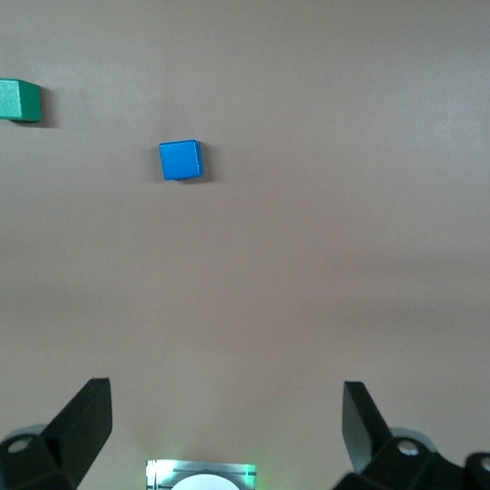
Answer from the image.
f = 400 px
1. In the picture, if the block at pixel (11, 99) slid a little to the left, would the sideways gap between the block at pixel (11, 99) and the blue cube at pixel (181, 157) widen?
yes
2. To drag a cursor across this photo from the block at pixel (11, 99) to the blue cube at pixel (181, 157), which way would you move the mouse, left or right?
right
